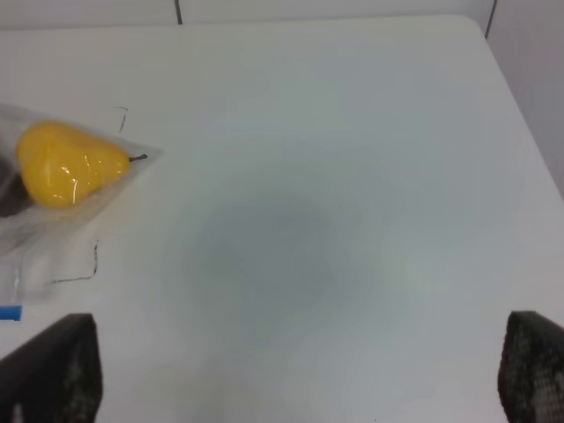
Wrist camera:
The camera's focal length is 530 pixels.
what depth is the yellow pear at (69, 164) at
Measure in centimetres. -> 46.9 centimetres
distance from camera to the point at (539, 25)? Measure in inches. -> 23.6 inches
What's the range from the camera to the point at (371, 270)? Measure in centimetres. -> 43.1 centimetres
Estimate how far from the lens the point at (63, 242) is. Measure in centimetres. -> 47.0 centimetres
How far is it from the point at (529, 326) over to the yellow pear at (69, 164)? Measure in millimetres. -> 437 millimetres
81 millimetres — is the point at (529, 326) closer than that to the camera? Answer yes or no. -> No
